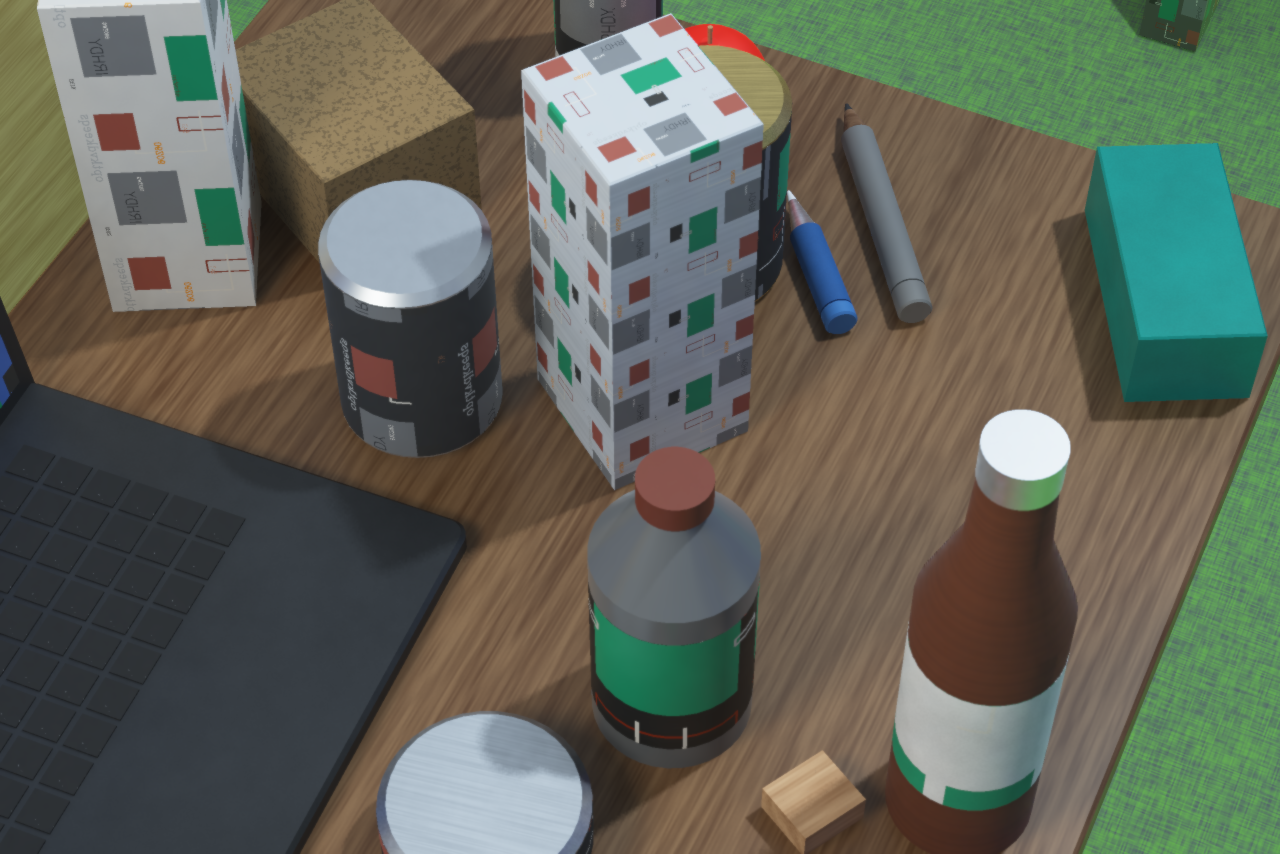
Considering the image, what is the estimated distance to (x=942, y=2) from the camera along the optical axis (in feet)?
8.92

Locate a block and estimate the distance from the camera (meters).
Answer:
(813, 803), 1.005 meters

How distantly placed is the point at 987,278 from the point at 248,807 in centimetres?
43.8

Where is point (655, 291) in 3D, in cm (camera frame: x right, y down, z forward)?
(0.6, -5.6, 103.2)

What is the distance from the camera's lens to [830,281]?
117.9cm

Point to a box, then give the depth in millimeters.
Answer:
[349, 116], 1171 millimeters

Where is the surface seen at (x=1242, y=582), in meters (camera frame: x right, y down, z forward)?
(0.537, 0.139, 2.240)

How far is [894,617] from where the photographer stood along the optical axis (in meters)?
1.08

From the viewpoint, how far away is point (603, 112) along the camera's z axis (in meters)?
0.99

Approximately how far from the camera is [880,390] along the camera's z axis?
1158 mm

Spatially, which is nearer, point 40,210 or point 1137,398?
point 1137,398

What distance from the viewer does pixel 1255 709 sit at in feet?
7.08

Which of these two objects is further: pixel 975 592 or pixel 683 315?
pixel 683 315

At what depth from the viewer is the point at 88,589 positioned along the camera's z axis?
1.07 metres

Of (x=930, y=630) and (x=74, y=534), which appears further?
(x=74, y=534)

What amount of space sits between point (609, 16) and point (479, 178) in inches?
4.02

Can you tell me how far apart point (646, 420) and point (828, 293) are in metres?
0.13

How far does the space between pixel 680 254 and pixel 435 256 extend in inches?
4.33

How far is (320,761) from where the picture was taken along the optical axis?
102.1cm
